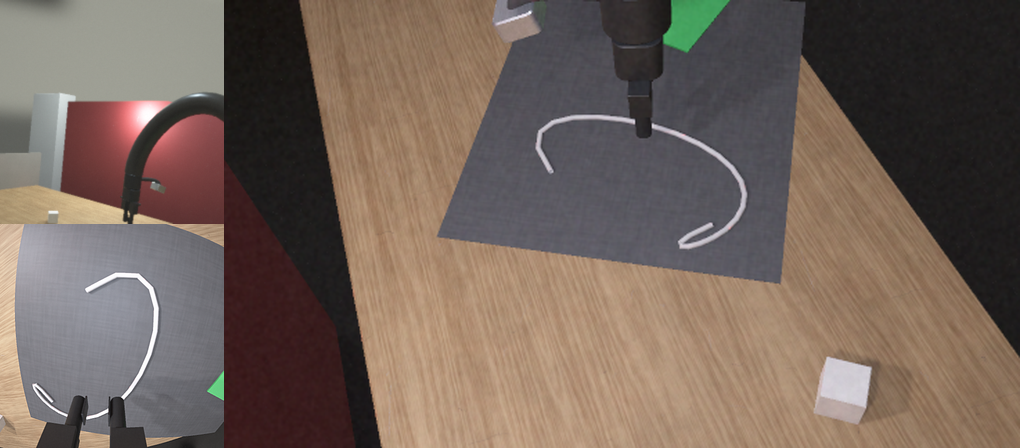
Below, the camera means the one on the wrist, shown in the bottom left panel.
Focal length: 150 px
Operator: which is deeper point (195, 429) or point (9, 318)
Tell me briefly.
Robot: Probably point (195, 429).
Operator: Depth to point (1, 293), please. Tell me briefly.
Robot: 16.0 centimeters from the camera.
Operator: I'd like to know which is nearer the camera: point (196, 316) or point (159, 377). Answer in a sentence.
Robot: Point (196, 316) is closer to the camera.
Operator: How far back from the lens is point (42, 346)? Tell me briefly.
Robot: Close to 18.2 centimeters.
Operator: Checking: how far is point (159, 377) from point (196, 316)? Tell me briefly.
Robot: 9.2 centimeters or so.
